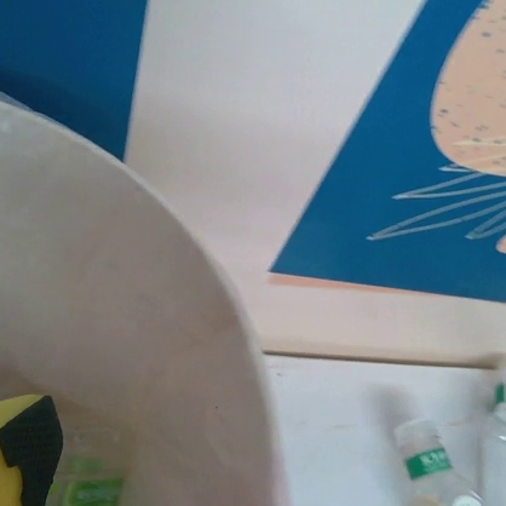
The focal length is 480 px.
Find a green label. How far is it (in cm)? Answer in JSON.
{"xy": [435, 460], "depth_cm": 42.6}
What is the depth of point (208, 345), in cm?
16.6
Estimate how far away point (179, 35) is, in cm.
22.9
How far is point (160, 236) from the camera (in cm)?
17.4
